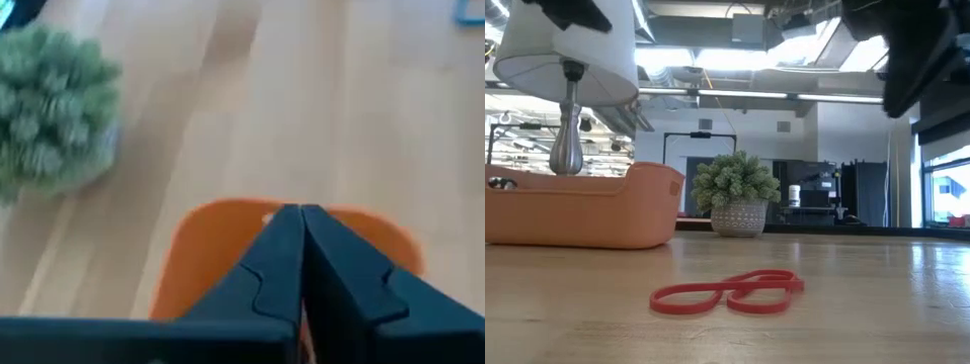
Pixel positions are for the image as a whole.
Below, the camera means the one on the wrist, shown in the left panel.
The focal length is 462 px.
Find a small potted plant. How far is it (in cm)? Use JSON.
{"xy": [19, 120], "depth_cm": 31.1}
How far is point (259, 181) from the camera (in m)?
0.381
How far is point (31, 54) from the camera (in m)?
0.323
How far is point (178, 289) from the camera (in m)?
0.277
